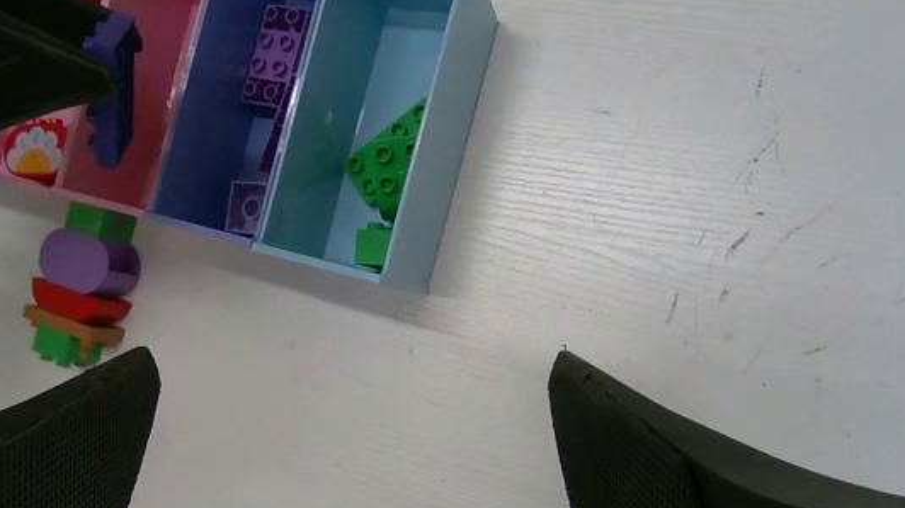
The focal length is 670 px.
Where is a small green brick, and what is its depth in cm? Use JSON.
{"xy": [101, 223], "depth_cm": 44.1}
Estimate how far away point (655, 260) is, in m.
0.341
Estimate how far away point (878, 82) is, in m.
0.312
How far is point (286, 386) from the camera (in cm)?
41.3
